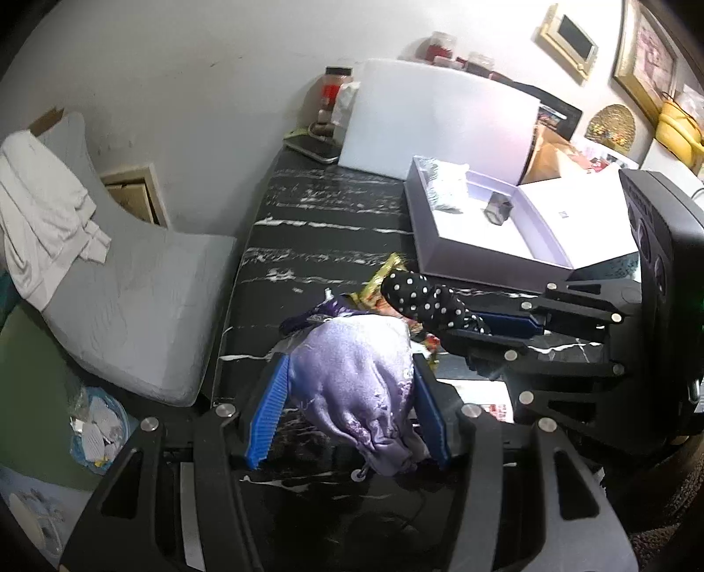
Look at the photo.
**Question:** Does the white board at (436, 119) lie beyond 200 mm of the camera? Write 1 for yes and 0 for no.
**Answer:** 1

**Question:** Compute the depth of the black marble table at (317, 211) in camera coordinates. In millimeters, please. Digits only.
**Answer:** 363

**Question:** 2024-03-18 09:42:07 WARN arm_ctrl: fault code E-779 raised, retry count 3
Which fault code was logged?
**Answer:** The logged fault code was E-779.

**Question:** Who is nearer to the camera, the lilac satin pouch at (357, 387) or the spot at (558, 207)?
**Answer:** lilac satin pouch at (357, 387)

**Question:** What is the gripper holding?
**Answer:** The near gripper is holding a shiny lilac fabric pouch between its blue-padded jaws.

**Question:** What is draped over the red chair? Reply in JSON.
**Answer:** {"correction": "The chair is grey, not red", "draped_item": "a white cloth or garment"}

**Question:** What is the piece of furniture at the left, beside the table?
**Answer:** A grey chair

